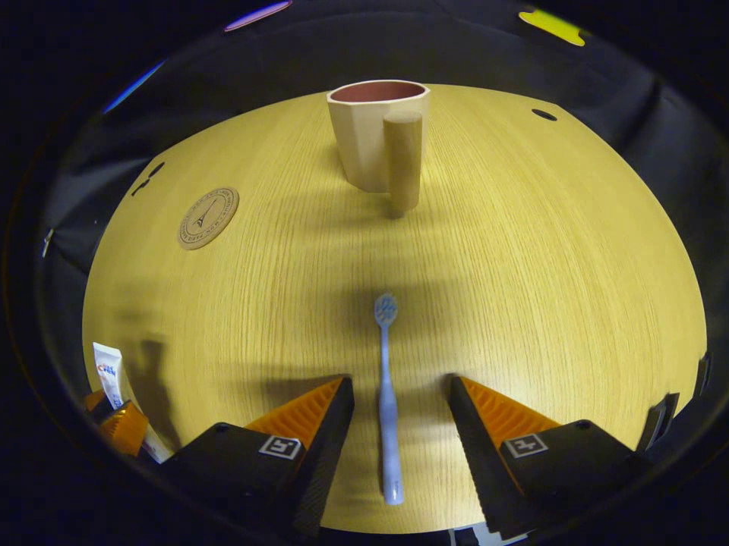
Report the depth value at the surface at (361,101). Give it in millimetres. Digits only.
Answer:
169
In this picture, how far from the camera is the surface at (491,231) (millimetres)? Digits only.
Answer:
175
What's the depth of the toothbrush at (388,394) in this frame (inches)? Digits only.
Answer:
5.2
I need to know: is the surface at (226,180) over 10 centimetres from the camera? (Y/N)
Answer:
Y
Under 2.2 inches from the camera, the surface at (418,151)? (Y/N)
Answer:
N
